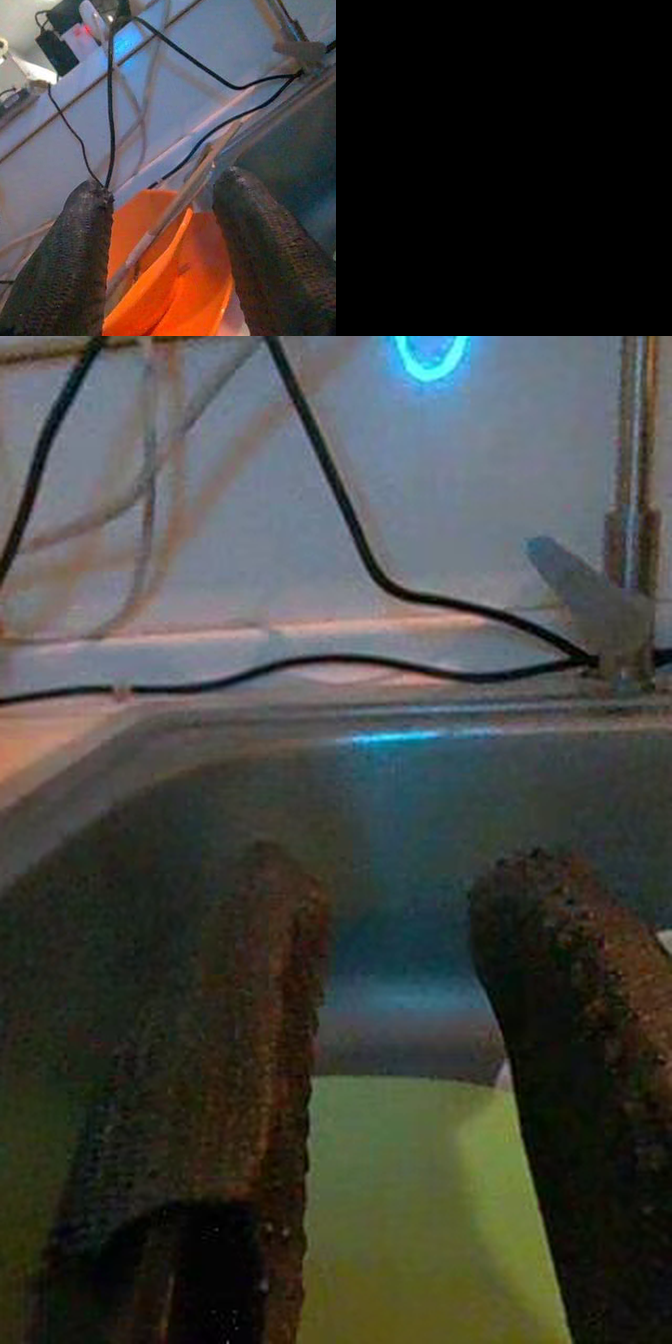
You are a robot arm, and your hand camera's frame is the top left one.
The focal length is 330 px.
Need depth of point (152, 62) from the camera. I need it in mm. About 525 mm from the camera.
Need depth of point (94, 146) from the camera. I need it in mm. About 534 mm from the camera.
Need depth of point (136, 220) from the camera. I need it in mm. About 351 mm from the camera.
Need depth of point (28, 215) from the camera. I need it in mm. About 549 mm from the camera.
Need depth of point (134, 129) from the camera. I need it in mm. About 544 mm from the camera.
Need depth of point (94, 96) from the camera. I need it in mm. About 521 mm from the camera.
